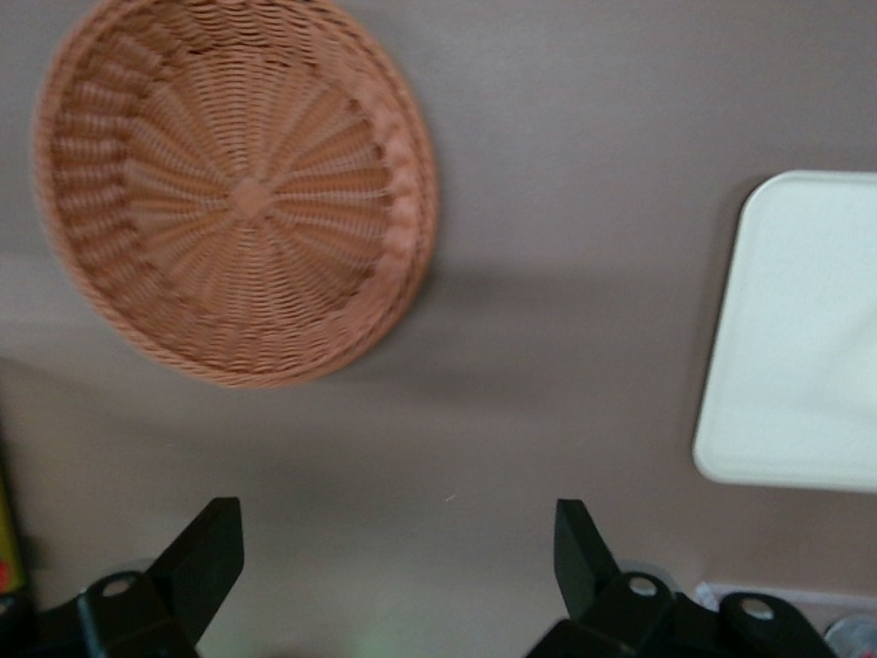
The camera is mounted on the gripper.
In the wrist view, how should the gripper be shifted to sit in line with the basket at (232, 191)? A rough figure will do. left: 0.15m / up: 0.12m
Relative to the gripper, how far over to the left or right is the tray at (809, 342)? A rough figure will do. right: 0.32m
Tell me the along-axis distance from the gripper's tips to the basket at (232, 191). A rough figure will do. ~0.28m
